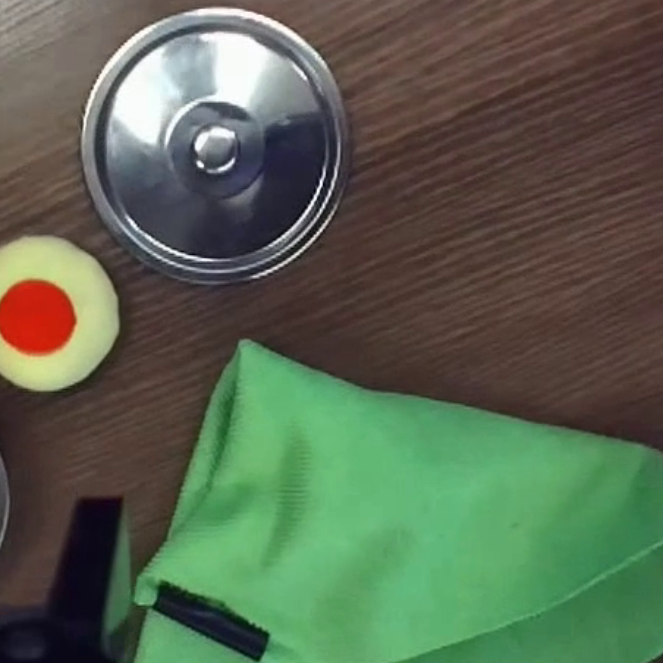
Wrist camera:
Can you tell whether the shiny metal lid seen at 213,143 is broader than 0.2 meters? no
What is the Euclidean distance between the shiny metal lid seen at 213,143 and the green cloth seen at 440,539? Around 0.166 meters, point to point.
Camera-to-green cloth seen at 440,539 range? That's 0.395 meters.
